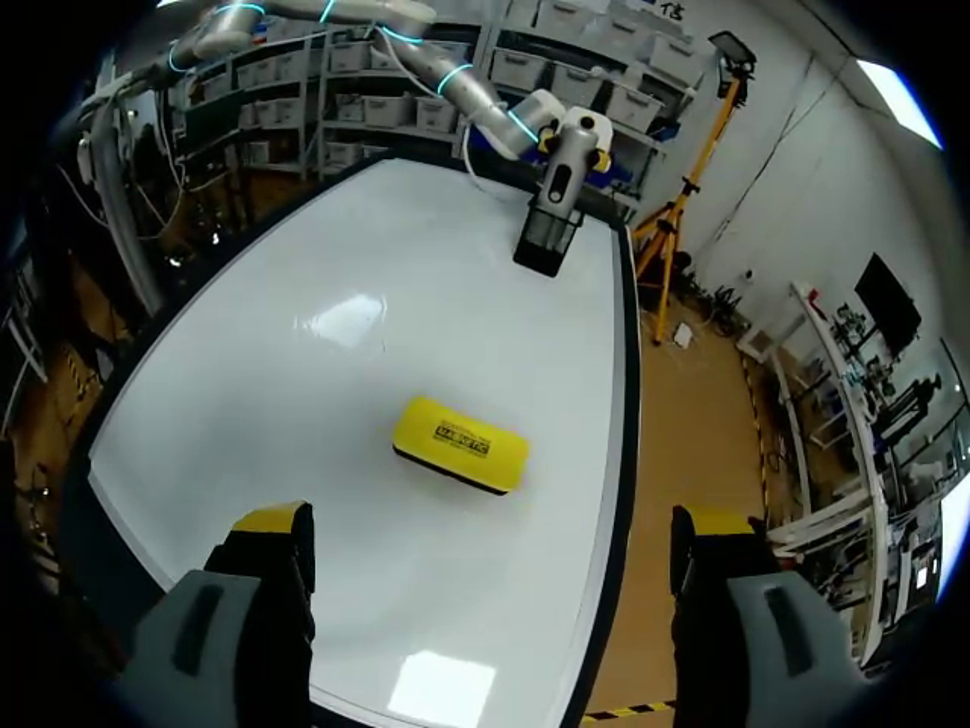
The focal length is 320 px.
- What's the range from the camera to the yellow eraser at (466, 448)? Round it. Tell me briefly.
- Maybe 26 cm.
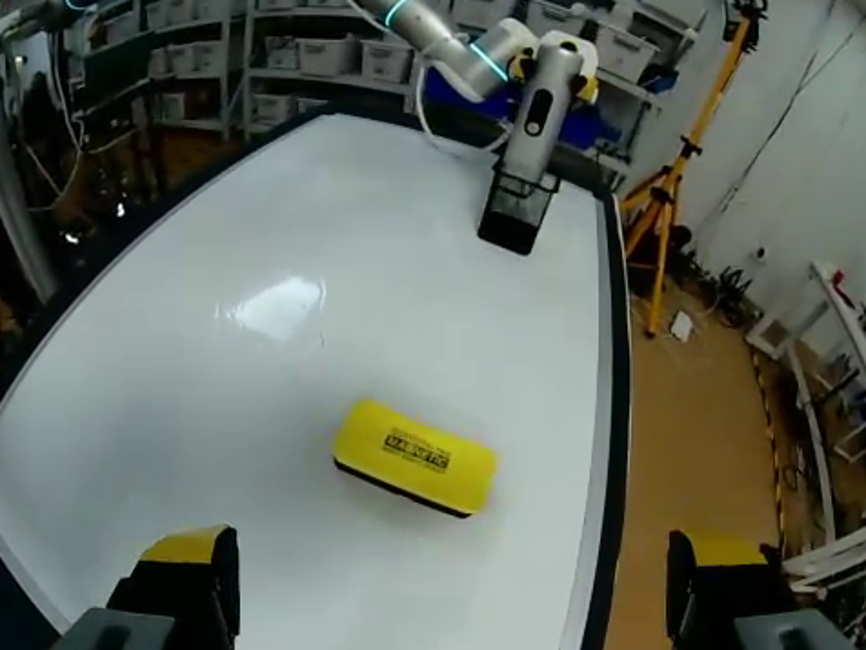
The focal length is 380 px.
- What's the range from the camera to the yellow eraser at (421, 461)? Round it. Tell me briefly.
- Maybe 26 cm.
